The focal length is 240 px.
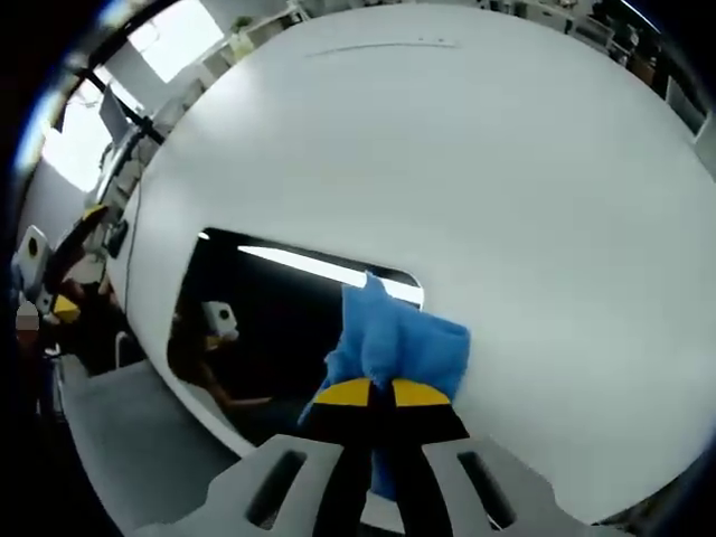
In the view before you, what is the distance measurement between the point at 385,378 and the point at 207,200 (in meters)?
0.269

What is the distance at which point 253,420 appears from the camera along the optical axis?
0.136m

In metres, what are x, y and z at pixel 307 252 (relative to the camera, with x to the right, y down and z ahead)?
(-0.044, -0.015, 0.163)

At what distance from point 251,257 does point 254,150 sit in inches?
5.77

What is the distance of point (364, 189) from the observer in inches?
6.74

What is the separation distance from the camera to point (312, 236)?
17.0 cm

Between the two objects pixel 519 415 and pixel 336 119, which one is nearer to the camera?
pixel 519 415

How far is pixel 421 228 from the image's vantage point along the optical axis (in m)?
0.153

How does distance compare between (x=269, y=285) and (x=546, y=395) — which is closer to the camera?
(x=546, y=395)

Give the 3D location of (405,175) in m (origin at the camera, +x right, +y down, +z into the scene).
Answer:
(0.028, -0.075, 0.167)

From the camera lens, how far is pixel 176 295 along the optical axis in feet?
0.639

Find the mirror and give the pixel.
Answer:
[269,324]

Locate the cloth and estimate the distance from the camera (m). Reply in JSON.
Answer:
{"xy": [397, 341], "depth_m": 0.109}

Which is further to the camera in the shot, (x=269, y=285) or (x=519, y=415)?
(x=269, y=285)

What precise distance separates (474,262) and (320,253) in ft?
0.337

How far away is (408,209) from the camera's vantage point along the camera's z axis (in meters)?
0.158

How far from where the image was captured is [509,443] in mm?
100

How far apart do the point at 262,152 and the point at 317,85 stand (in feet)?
0.452

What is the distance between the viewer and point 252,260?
0.173 metres
